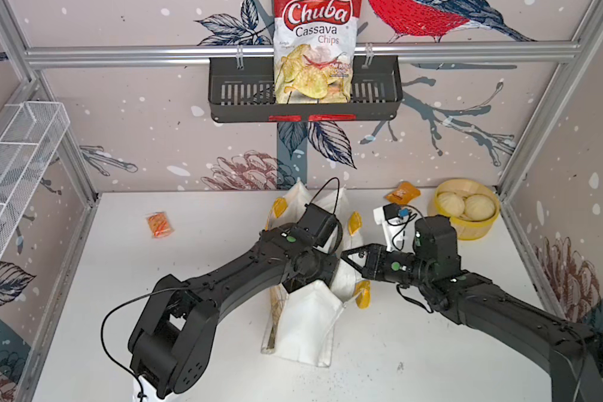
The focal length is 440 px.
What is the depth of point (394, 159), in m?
1.217
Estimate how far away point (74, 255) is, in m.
1.168
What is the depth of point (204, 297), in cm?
55.2
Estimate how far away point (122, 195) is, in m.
1.261
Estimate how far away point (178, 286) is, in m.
0.554
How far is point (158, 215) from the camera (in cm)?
116.4
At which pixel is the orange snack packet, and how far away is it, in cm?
(159, 225), 113.7 cm
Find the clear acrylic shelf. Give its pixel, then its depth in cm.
(23, 138), 91.0 cm
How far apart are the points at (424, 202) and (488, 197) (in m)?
0.159
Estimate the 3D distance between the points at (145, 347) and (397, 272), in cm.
44.4
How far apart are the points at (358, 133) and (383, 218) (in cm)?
41.9
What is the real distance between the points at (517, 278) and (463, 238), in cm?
15.3
